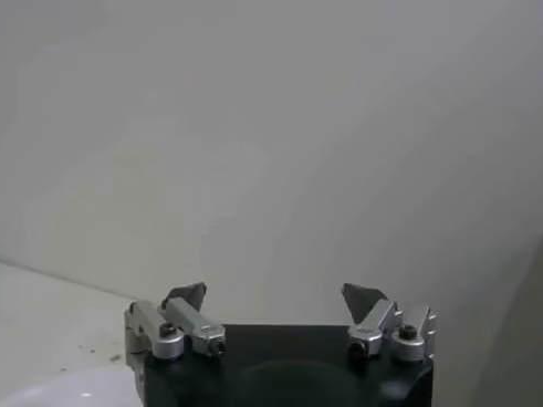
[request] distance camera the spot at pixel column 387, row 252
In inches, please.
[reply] It's 20.6 in away.
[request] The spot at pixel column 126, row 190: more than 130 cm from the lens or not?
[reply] no
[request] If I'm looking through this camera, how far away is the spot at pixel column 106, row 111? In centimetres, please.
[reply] Its depth is about 53.8 cm.
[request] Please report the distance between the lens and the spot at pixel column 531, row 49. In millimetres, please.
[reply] The spot at pixel column 531, row 49 sits about 466 mm away.
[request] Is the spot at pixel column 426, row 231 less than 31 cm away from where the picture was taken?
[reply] no
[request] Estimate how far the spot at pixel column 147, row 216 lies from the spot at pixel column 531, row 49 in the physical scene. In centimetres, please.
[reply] They're about 56.4 cm apart.
